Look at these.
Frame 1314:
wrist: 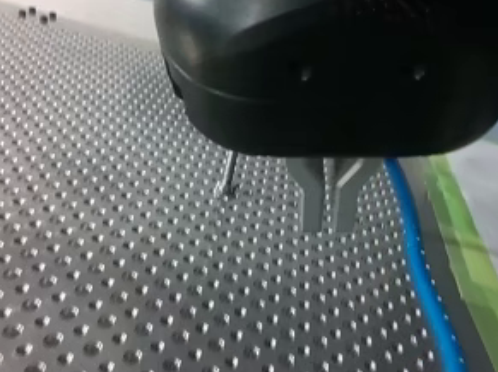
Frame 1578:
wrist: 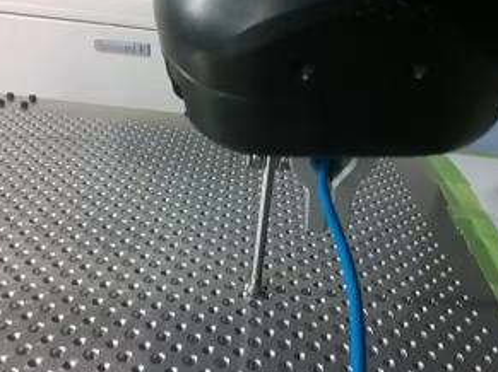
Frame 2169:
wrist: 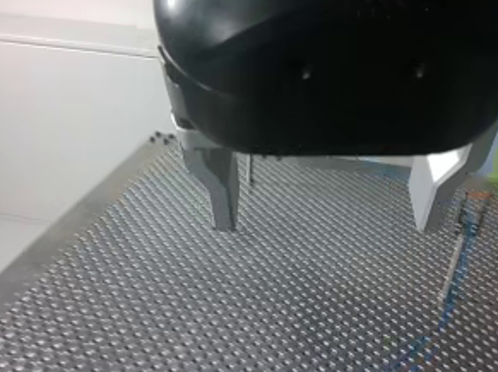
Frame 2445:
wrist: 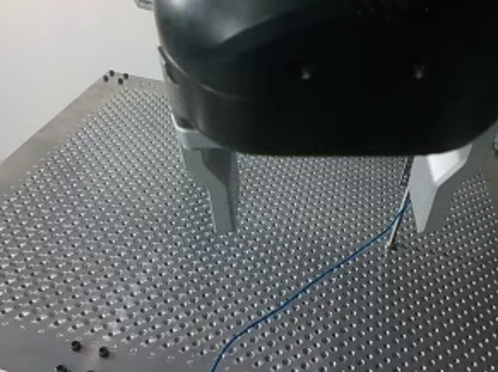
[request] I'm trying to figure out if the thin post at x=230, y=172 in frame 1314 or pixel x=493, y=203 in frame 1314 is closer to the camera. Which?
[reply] the thin post at x=230, y=172 in frame 1314
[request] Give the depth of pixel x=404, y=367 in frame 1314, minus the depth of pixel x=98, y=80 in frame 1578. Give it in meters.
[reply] -0.89 m
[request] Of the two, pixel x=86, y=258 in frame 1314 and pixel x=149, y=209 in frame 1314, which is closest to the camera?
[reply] pixel x=86, y=258 in frame 1314
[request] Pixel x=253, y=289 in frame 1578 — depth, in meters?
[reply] about 0.39 m
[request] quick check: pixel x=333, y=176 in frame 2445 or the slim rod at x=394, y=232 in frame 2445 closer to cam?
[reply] the slim rod at x=394, y=232 in frame 2445
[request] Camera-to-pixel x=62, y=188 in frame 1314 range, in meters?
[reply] about 0.39 m
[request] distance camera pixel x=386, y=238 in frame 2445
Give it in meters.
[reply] about 0.75 m
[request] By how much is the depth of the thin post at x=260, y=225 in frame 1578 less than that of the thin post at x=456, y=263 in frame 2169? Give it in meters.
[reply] 0.29 m
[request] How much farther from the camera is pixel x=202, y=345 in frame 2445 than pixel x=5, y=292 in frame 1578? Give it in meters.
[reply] 0.19 m
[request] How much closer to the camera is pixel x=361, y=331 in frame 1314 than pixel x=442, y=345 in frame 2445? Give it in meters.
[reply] 0.27 m
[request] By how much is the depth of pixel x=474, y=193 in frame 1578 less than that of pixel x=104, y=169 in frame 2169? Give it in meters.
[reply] 1.20 m
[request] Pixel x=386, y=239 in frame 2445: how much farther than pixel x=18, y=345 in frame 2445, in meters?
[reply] about 0.20 m
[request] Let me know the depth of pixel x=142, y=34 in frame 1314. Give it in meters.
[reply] about 0.82 m
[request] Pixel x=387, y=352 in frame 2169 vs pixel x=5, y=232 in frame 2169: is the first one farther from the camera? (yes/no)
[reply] no
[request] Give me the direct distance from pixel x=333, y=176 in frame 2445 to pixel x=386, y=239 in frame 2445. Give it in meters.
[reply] about 0.17 m
